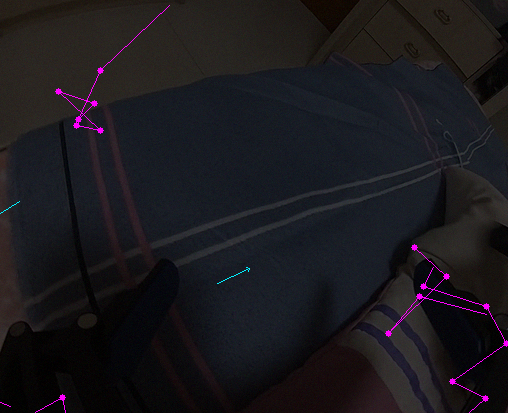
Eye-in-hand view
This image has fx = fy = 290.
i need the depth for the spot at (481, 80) 27.6 in
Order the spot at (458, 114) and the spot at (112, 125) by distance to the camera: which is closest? The spot at (112, 125)
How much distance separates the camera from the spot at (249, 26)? 45.7 in
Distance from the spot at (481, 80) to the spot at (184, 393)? 44.5 in
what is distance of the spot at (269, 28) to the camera 48.5 in
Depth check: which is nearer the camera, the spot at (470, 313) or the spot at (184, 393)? The spot at (470, 313)
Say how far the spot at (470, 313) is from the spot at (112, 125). 8.1 in
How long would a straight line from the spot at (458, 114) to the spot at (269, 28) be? 43.7 in
